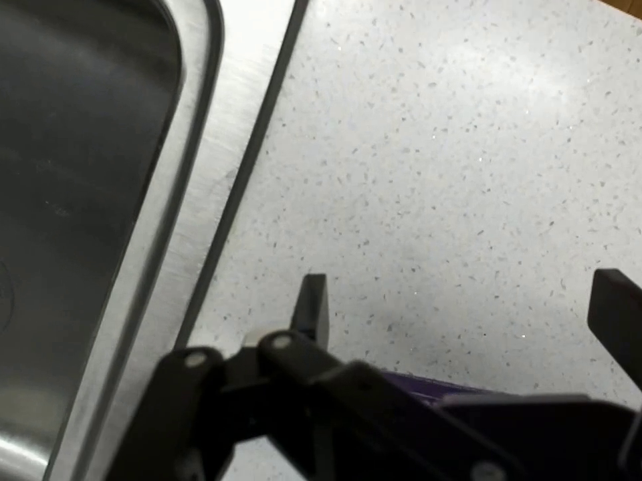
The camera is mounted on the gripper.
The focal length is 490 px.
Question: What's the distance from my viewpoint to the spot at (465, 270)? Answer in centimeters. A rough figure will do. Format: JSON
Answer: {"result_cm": 27}

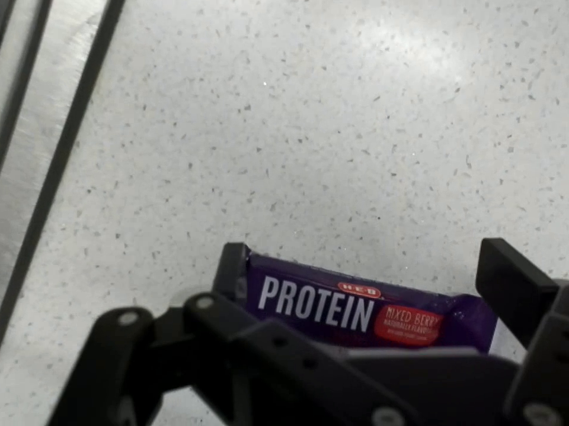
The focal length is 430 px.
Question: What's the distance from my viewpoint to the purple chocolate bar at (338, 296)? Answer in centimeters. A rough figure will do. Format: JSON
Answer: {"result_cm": 22}

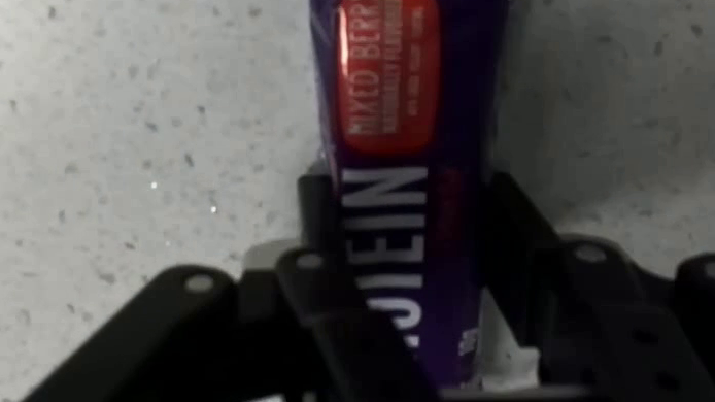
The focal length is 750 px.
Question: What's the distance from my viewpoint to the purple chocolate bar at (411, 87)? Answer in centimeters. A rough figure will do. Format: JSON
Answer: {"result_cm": 14}

